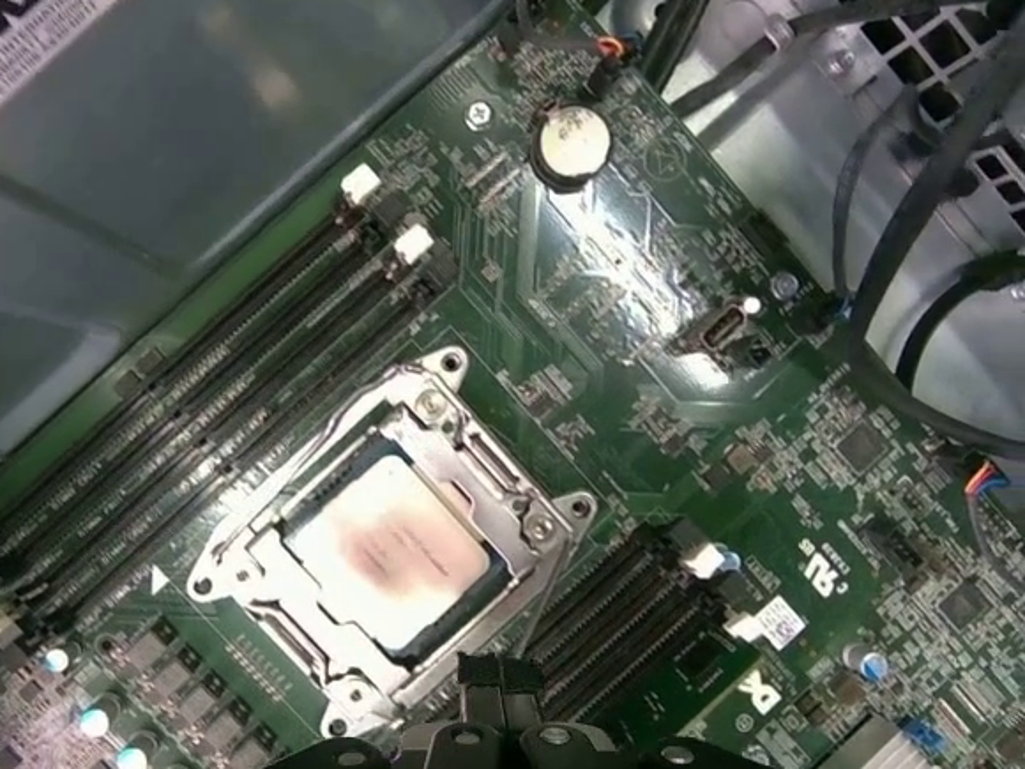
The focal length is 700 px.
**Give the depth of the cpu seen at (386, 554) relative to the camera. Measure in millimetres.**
194 millimetres

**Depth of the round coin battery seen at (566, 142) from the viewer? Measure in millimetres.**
195 millimetres

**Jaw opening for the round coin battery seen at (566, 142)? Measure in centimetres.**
2.3 centimetres

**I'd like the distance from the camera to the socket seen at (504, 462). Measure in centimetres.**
19.8 centimetres

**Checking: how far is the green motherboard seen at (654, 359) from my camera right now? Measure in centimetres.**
20.4 centimetres

